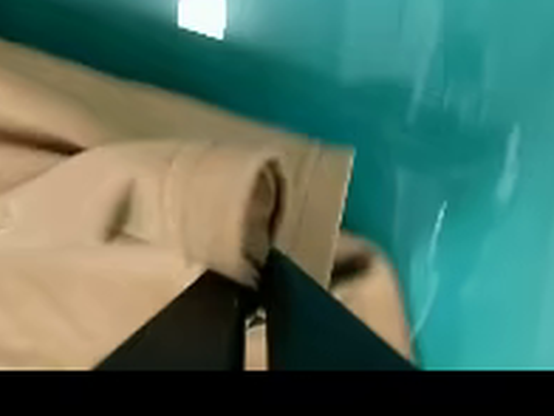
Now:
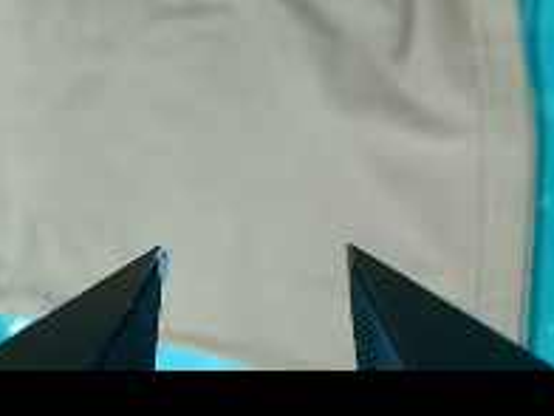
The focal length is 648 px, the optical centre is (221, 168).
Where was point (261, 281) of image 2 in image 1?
hidden
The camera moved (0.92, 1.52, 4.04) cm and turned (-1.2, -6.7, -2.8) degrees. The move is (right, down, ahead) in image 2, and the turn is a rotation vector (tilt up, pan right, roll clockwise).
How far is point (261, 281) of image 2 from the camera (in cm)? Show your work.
In image 1: hidden, so can't triangulate
Estimated depth ≈ 34.8 cm
